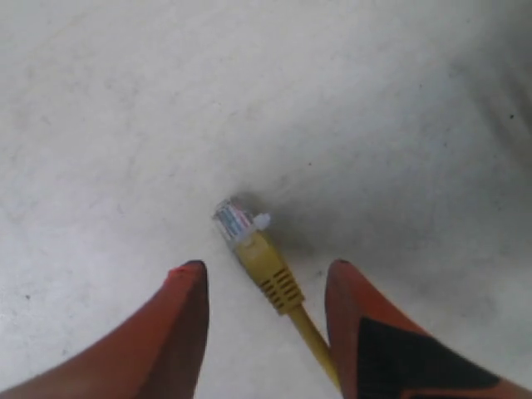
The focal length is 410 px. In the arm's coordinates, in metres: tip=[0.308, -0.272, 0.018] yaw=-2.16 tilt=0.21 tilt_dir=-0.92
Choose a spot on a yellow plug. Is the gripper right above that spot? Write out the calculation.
Yellow plug: at (263, 262)
Spot straight below the gripper: (270, 289)
Offset right in the image ≈ -0.003 m
Offset up in the image ≈ 0.009 m
Image right, in the arm's axes = (cos(yaw), sin(yaw)) = (cos(-2.16), sin(-2.16)) = (-0.556, -0.831)
Image up, in the arm's axes = (-sin(yaw), cos(yaw)) = (0.831, -0.556)
Move = offset right × image right + offset up × image up = -0.003 × (-0.556, -0.831) + 0.009 × (0.831, -0.556) = (0.009, -0.003) m
Goal = tip + move = (0.308, -0.272) + (0.009, -0.003) = (0.317, -0.275) m
Distance to move = √(0.009² + (-0.003)²) = 0.009 m
Lined up (within 0.02 m)? 0.009 < 0.02, so yes
